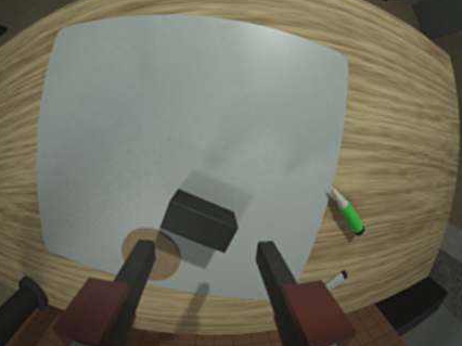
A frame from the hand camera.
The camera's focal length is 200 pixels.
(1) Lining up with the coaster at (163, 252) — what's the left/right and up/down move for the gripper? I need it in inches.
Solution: Left 2.3 inches, then down 2.7 inches
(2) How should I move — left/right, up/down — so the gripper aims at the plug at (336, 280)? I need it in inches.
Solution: Right 8.6 inches, then down 5.3 inches
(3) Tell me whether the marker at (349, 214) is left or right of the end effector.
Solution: Right
